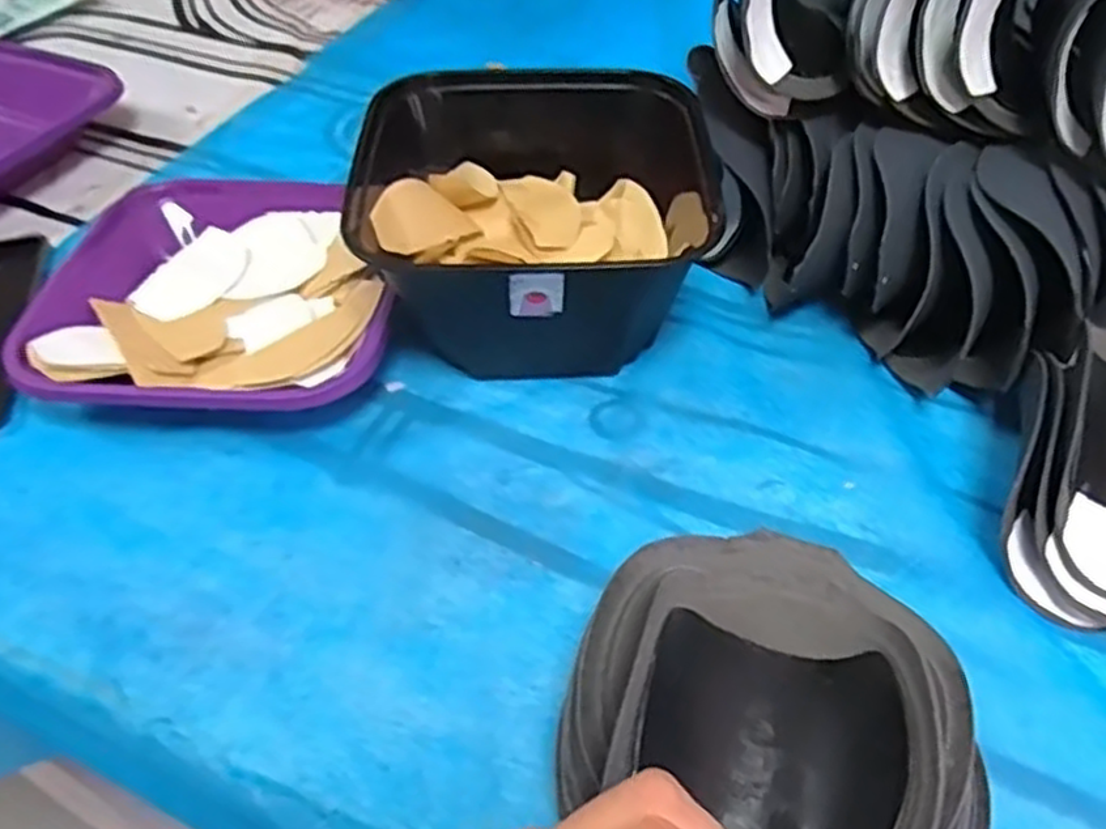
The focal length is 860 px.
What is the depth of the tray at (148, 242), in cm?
48.7
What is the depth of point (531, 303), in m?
0.425
